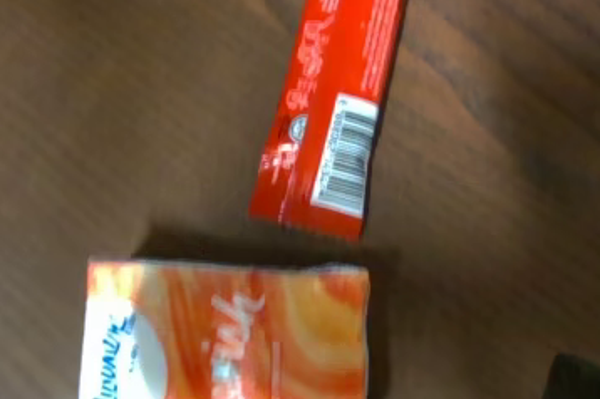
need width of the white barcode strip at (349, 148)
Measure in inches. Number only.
0.5
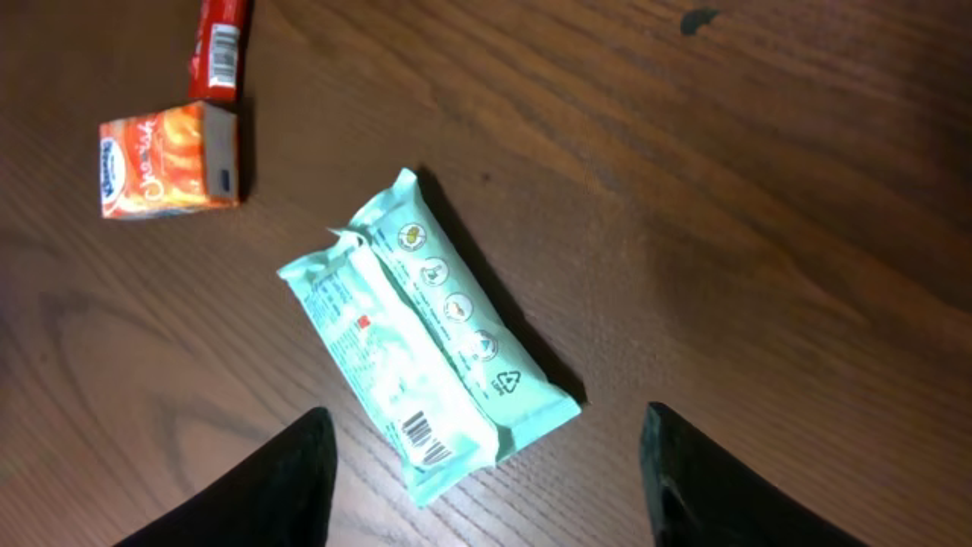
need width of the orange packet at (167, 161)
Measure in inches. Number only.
2.8
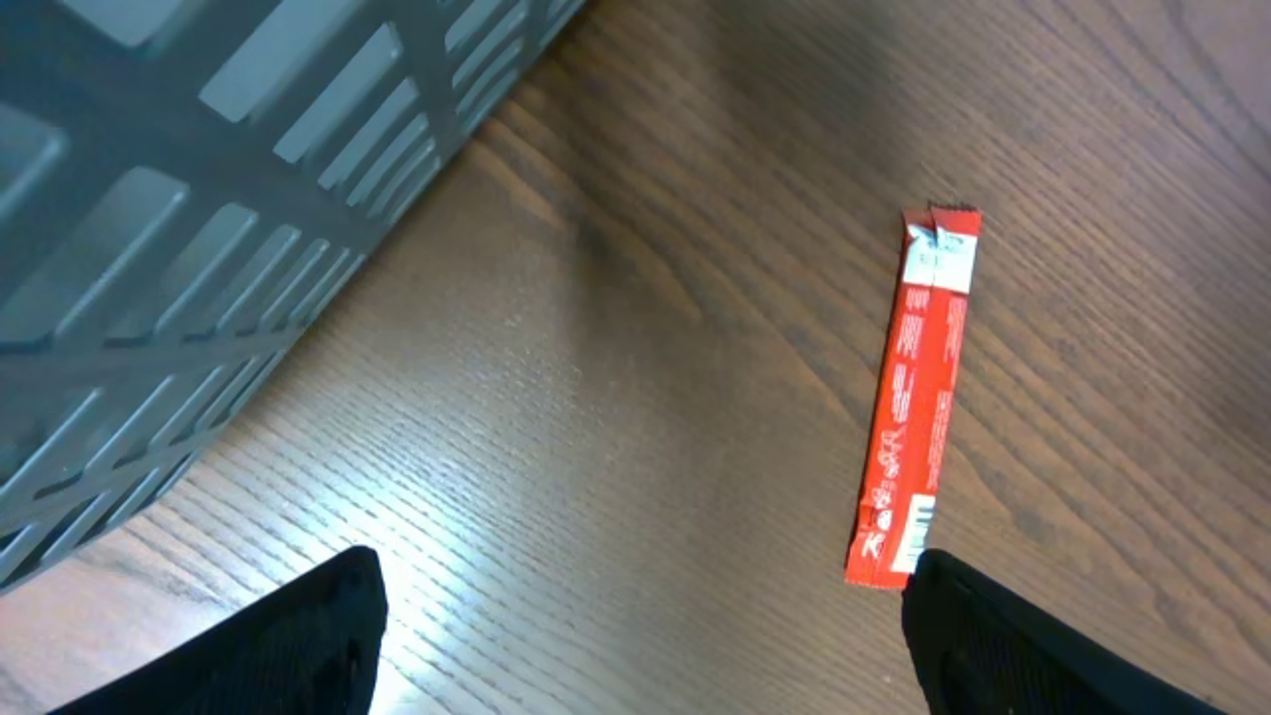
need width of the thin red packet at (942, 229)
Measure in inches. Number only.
1.1
